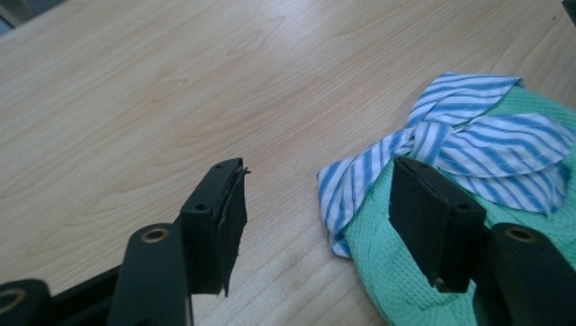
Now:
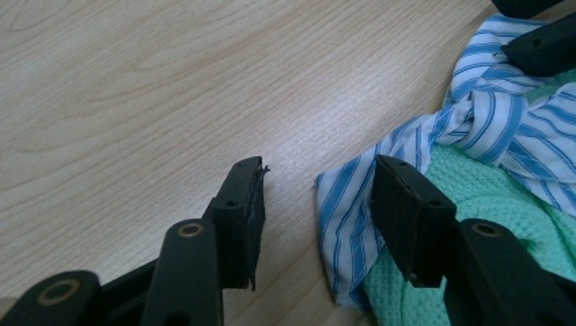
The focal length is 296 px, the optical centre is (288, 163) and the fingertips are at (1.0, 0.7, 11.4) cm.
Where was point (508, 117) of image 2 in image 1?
[436, 136]
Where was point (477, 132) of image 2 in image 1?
[417, 145]
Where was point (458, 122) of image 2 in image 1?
[406, 139]
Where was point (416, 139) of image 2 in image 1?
[380, 148]
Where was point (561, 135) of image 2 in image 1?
[473, 147]
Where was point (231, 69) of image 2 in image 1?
[272, 117]
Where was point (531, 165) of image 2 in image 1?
[455, 165]
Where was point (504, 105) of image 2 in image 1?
[434, 129]
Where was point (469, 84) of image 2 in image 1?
[419, 117]
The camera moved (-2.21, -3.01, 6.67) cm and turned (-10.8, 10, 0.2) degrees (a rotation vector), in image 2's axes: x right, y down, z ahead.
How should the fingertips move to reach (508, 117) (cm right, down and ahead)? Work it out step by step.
In image 1: (436, 136)
Lens distortion: small
Without the rotation = (436, 136) rotated by (10.8, -10, -0.2) degrees = (380, 81)
Shift in x = 380 − 508 = -128 px
Pixels from centre = 380 − 288 = 92 px
Depth = (focal length × move right − pixels from centre × move ahead) / shift = (296 × (-2.21) − 92 × 6.67) / (-128) = (-654.16 − 613.64) / (-128) = -1267.8 / (-128) = 9.9 cm
Right of the camera = (x − centre x) × depth / focal length = (508 − 288) × 9.9 / 296 = 7.4 cm
Down from the camera = (y − centre y) × depth / focal length = (117 − 163) × 9.9 / 296 = -1.5 cm
Offset = (right, down, depth) − fingertips = (7.4, -1.5, 9.9) − (1.0, 0.7, 11.4) = (6.4, -2.2, -1.5) cm
Between the fingers? no
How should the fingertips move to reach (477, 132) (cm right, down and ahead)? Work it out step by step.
In image 1: (417, 145)
Lens distortion: small
Without the rotation = (417, 145) rotated by (10.8, -10, -0.2) degrees = (362, 90)
Shift in x = 362 − 477 = -115 px
Pixels from centre = 362 − 288 = 74 px
Depth = (focal length × move right − pixels from centre × move ahead) / shift = (296 × (-2.21) − 74 × 6.67) / (-115) = (-654.16 − 493.58) / (-115) = -1147.74 / (-115) = 10.0 cm
Right of the camera = (x − centre x) × depth / focal length = (477 − 288) × 10.0 / 296 = 6.4 cm
Down from the camera = (y − centre y) × depth / focal length = (132 − 163) × 10.0 / 296 = -1.0 cm
Offset = (right, down, depth) − fingertips = (6.4, -1.0, 10.0) − (1.0, 0.7, 11.4) = (5.4, -1.7, -1.4) cm
Between the fingers? no
